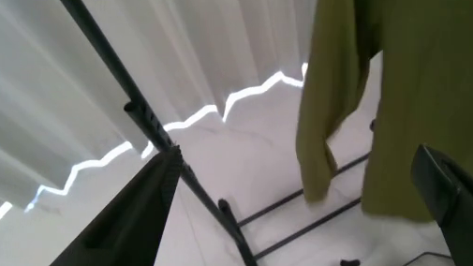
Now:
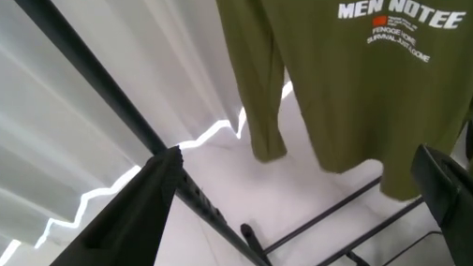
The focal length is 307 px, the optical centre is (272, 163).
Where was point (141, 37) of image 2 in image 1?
[138, 19]
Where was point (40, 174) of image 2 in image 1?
[35, 141]
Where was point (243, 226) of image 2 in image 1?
[220, 201]
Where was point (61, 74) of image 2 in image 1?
[61, 46]
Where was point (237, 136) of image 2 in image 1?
[223, 120]
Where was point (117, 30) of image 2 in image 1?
[115, 10]
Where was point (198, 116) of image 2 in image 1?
[187, 99]
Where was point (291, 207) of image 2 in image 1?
[267, 187]
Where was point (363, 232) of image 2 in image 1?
[331, 212]
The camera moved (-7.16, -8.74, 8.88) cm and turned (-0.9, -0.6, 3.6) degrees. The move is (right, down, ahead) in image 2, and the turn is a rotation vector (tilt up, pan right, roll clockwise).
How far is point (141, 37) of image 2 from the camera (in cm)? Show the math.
Same point in image 1: (138, 19)
Lens distortion: small
With the camera's turn undone = (138, 19) rotated by (0.9, 0.6, -3.6) degrees = (132, 22)
Parallax in y = 22 − 37 = -15 px
Pixels from centre = 22 − 163 = -141 px
Depth = (focal length × move down − pixels from centre × move ahead) ÷ parallax = (307 × (-8.74) − (-141) × 8.88) ÷ (-15) = (-2683.18 − (-1252.08)) ÷ (-15) = -1431.1 ÷ (-15) = 95.4 cm
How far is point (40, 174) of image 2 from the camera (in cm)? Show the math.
Same point in image 1: (35, 141)
Lens distortion: small
With the camera's turn undone = (35, 141) rotated by (0.9, 0.6, -3.6) degrees = (39, 151)
Parallax in y = 151 − 174 = -23 px
Pixels from centre = 151 − 163 = -12 px
Depth = (focal length × move down − pixels from centre × move ahead) ÷ parallax = (307 × (-8.74) − (-12) × 8.88) ÷ (-23) = (-2683.18 − (-106.56)) ÷ (-23) = -2576.62 ÷ (-23) = 112.0 cm
